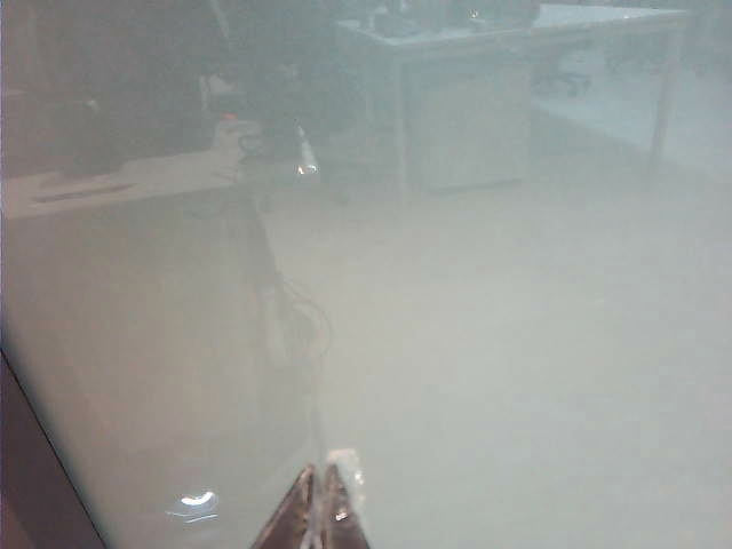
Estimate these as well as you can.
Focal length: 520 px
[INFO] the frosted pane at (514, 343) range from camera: 34 cm
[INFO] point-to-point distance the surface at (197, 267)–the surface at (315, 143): 10 cm
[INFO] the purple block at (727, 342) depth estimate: no purple block visible
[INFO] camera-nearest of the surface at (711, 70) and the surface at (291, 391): the surface at (711, 70)
